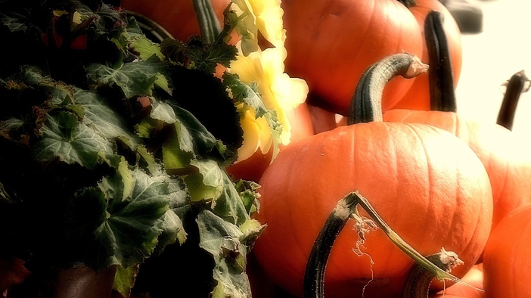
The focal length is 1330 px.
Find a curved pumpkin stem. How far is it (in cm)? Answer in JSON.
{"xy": [318, 271], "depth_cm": 100.3}
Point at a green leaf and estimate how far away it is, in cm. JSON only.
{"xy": [135, 213], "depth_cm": 86.3}
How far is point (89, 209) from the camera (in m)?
0.847
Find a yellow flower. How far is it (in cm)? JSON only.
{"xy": [271, 97], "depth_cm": 103.7}
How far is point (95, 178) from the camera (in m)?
0.854
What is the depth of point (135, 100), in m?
0.913
